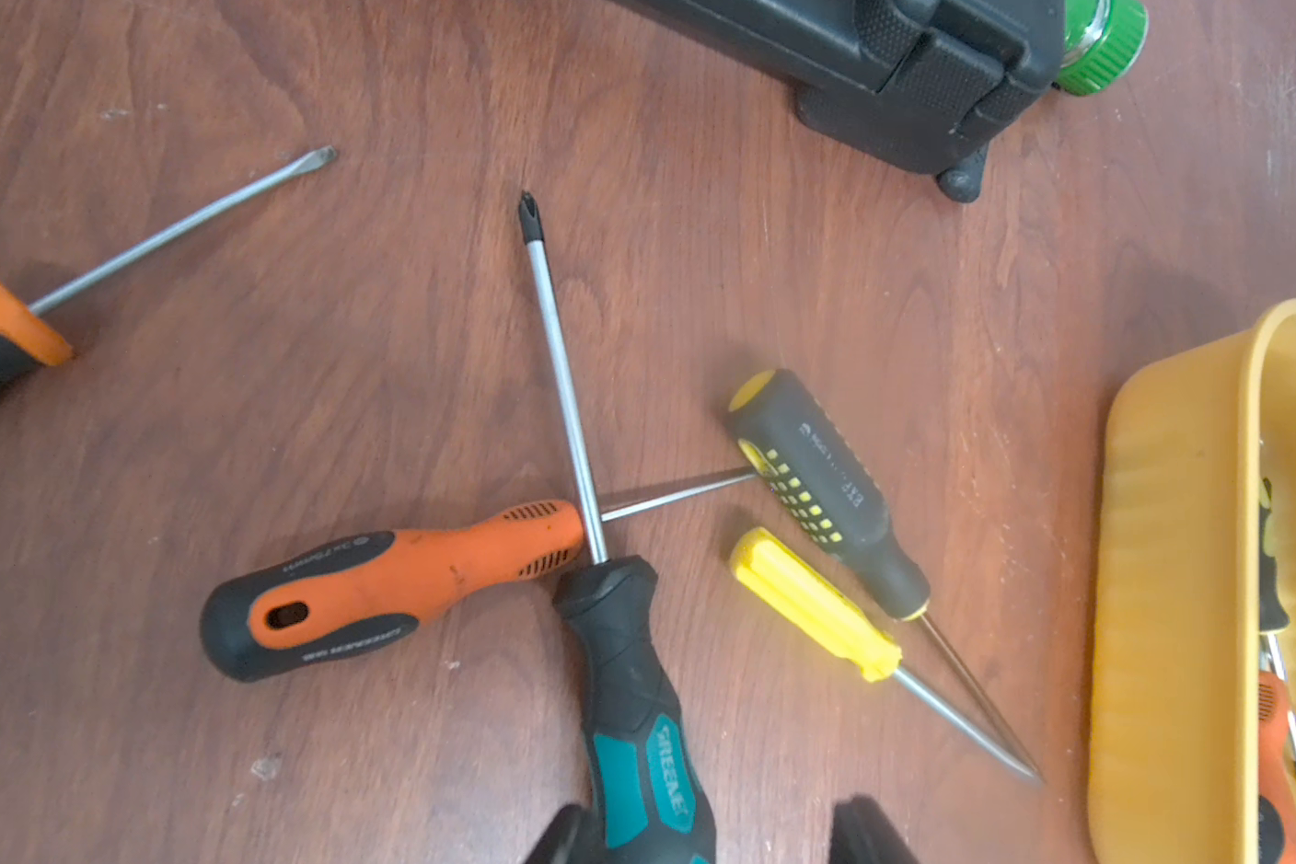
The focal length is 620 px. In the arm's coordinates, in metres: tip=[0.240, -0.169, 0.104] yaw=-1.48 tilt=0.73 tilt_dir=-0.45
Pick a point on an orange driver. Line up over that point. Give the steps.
Orange driver: pixel (387, 581)
Where the gripper would land: (607, 720)
Gap right in the image ≈ -0.052 m
Gap up in the image ≈ 0.033 m
Image right, in the arm's axes = (cos(yaw), sin(yaw)) = (cos(-1.48), sin(-1.48)) = (0.091, -0.996)
Image up, in the arm's axes = (-sin(yaw), cos(yaw)) = (0.996, 0.091)
Move = gap right × image right + gap up × image up = -0.052 × (0.091, -0.996) + 0.033 × (0.996, 0.091) = (0.028, 0.055) m
Target = tip + move = (0.240, -0.169) + (0.028, 0.055) = (0.268, -0.114) m
Distance to move = √(0.028² + 0.055²) = 0.062 m
Lined up before moving (within 0.02 m)? 0.062 ≥ 0.02, so no
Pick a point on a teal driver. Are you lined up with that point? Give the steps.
Teal driver: pixel (653, 790)
Where the gripper would land: (607, 720)
Gap right in the image ≈ 0.011 m
Gap up in the image ≈ -0.016 m
Image right, in the arm's axes = (cos(yaw), sin(yaw)) = (cos(-1.48), sin(-1.48)) = (0.091, -0.996)
Image up, in the arm's axes = (-sin(yaw), cos(yaw)) = (0.996, 0.091)
Move = gap right × image right + gap up × image up = 0.011 × (0.091, -0.996) + (-0.016) × (0.996, 0.091) = (-0.015, -0.012) m
Target = tip + move = (0.240, -0.169) + (-0.015, -0.012) = (0.225, -0.181) m
Distance to move = √((-0.015)² + (-0.012)²) = 0.019 m
Lined up (within 0.02 m)? 0.019 < 0.02, so yes
